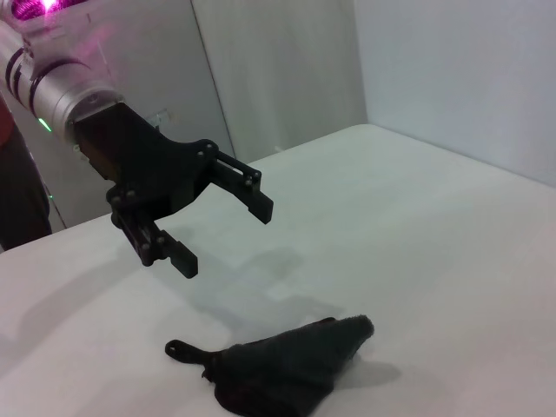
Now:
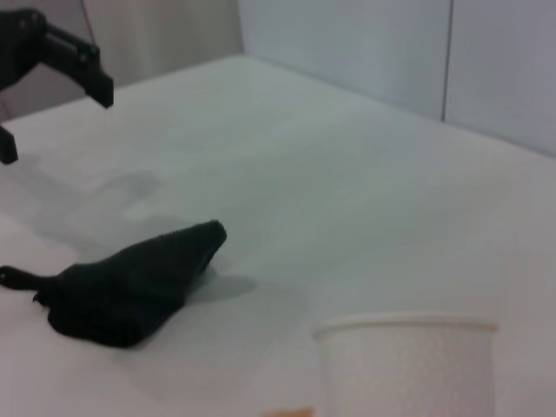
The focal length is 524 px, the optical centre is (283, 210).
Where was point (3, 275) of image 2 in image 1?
[173, 349]
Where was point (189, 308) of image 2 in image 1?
[338, 394]
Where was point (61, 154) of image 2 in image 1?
[210, 228]
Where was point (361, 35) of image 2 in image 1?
[491, 110]
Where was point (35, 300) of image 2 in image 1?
[203, 376]
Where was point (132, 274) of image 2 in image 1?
[288, 360]
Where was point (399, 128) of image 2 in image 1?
[535, 204]
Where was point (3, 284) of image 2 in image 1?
[173, 357]
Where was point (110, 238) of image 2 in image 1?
[260, 315]
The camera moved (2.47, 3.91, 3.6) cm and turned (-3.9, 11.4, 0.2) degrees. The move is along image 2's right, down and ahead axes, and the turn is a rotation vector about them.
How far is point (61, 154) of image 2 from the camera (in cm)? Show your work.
Same point in image 1: (210, 228)
Lens distortion: small
With the camera's turn undone = (210, 228) rotated by (3.9, -11.4, -0.2) degrees = (99, 193)
Shift in y = 193 - 154 = 39 px
Pixels from centre = 193 - 210 = -17 px
Depth = (focal length * move down - pixels from centre * move ahead) / shift = (524 * 3.91 - (-17) * 3.6) / 39 = (2048.84 - (-61.2)) / 39 = 2110.04 / 39 = 54.1 cm
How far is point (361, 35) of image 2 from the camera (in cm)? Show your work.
Same point in image 1: (491, 110)
Lens distortion: small
With the camera's turn undone = (491, 110) rotated by (3.9, -11.4, -0.2) degrees = (379, 79)
Shift in y = 79 - 35 = 44 px
Pixels from centre = 79 - 210 = -131 px
Depth = (focal length * move down - pixels from centre * move ahead) / shift = (524 * 3.91 - (-131) * 3.6) / 44 = (2048.84 - (-471.6)) / 44 = 2520.44 / 44 = 57.3 cm
